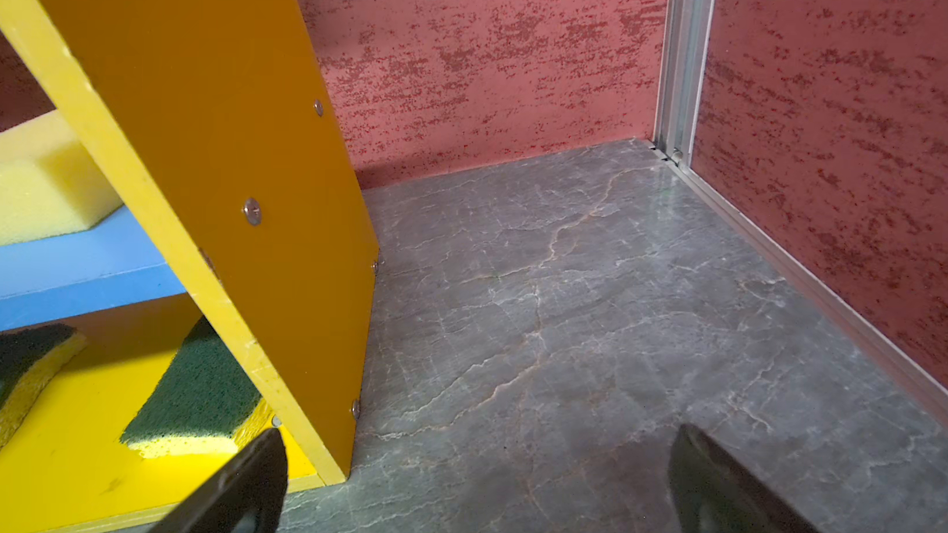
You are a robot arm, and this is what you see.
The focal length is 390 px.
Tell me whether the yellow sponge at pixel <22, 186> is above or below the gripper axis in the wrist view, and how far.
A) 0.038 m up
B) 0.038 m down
A)
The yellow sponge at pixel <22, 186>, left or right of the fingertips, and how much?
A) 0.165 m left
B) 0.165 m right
A)
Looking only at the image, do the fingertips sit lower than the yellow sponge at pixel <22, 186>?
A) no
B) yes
B)
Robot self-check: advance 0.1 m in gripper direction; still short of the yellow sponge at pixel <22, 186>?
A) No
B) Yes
A)
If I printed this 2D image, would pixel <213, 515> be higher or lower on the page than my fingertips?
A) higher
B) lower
B)
